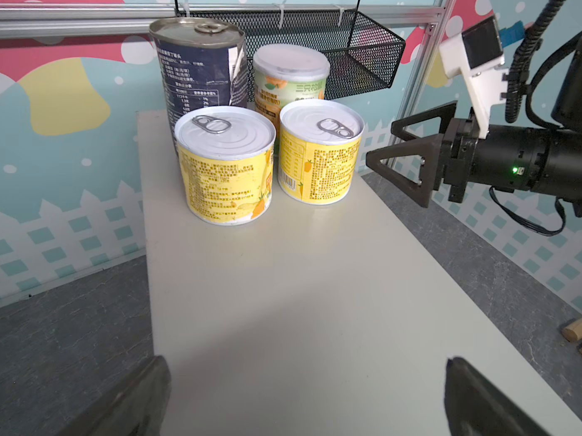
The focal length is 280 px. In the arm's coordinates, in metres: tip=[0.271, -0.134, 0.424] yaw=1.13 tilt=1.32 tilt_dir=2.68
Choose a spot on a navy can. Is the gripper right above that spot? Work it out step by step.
Navy can: pixel (200, 48)
Going straight down, the gripper lands at: (289, 434)
Offset right in the image ≈ -0.080 m
Offset up in the image ≈ 0.199 m
Image right, in the arm's axes = (cos(yaw), sin(yaw)) = (cos(1.13), sin(1.13)) = (0.427, 0.904)
Image up, in the arm's axes = (-sin(yaw), cos(yaw)) = (-0.904, 0.427)
Move = offset right × image right + offset up × image up = -0.080 × (0.427, 0.904) + 0.199 × (-0.904, 0.427) = (-0.214, 0.013) m
New position = tip + move = (0.271, -0.134) + (-0.214, 0.013) = (0.057, -0.121) m
Distance to move = √((-0.214)² + 0.013²) = 0.214 m
Lined up (within 0.02 m)? 0.214 ≥ 0.02, so no
